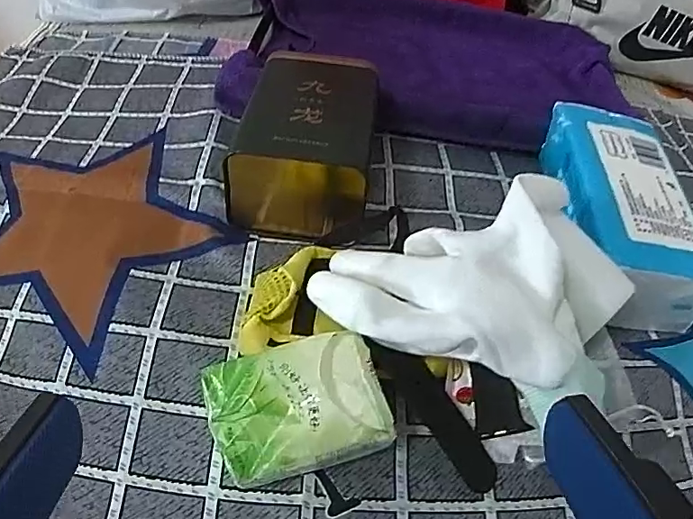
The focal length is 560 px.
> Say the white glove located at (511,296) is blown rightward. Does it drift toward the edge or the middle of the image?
The edge
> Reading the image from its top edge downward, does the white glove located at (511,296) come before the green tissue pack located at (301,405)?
Yes
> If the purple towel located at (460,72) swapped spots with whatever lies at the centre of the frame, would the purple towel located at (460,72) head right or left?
Left
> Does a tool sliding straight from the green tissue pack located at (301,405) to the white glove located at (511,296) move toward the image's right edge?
Yes
